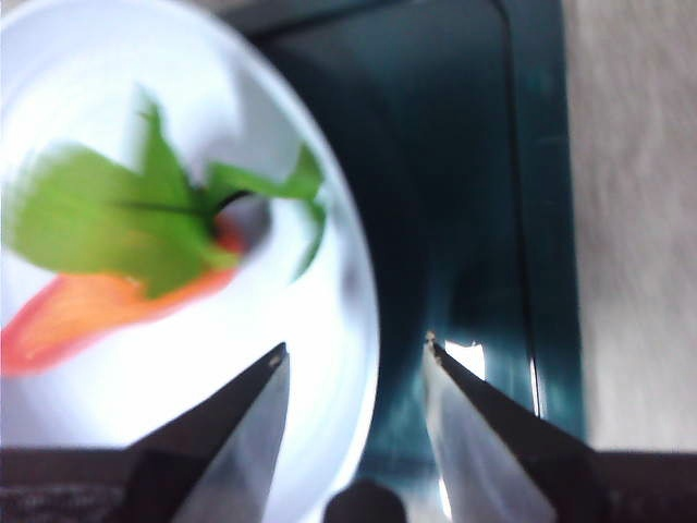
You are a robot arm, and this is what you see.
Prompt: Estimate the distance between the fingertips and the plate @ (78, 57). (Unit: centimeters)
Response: 15.6 centimeters

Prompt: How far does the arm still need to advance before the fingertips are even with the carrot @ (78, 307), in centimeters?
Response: 5.6 centimeters

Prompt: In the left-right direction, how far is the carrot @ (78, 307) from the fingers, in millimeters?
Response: 101 millimeters left

